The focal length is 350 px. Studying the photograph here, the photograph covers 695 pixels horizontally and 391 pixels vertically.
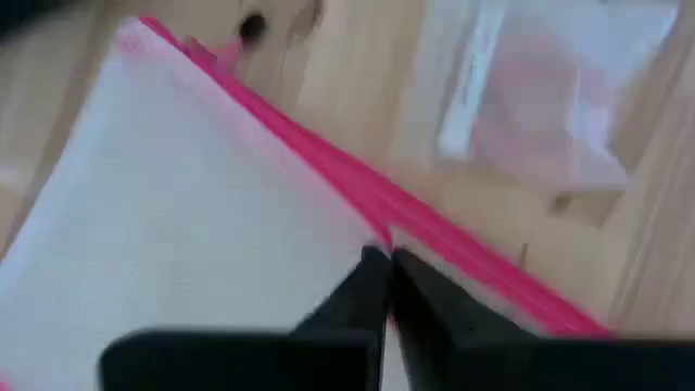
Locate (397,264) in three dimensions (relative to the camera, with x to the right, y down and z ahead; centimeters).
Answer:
(1.2, 1.6, 8.7)

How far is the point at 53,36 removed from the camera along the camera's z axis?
0.229 metres

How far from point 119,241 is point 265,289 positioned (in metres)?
0.095

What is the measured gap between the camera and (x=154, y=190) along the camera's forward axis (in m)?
0.207

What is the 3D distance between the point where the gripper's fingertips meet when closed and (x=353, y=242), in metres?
0.083

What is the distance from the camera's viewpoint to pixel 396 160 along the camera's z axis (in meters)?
0.195

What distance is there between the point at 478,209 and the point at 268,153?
0.119 metres

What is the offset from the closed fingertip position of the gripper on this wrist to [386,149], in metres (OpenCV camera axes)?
(0.010, -0.047, 0.087)

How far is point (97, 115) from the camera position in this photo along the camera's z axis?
0.216 metres

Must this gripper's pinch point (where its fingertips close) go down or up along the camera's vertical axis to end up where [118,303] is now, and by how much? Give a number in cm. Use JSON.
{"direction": "down", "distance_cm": 4.3}

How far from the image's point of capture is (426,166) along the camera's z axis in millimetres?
193

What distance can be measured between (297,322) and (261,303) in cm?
2.3

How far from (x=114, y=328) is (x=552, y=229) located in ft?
0.836

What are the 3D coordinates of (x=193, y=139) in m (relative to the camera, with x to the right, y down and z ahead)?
(-0.092, -0.035, 0.205)

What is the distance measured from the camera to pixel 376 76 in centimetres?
20.0

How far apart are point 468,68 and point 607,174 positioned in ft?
0.301

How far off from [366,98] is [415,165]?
47 millimetres

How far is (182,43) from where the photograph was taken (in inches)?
8.42

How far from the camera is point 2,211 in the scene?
225 millimetres

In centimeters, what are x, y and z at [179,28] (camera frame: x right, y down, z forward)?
(-10.6, -10.5, 21.6)

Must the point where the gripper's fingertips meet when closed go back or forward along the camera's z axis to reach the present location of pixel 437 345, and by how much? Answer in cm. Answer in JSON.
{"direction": "back", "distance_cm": 4.9}

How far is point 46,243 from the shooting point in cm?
21.5
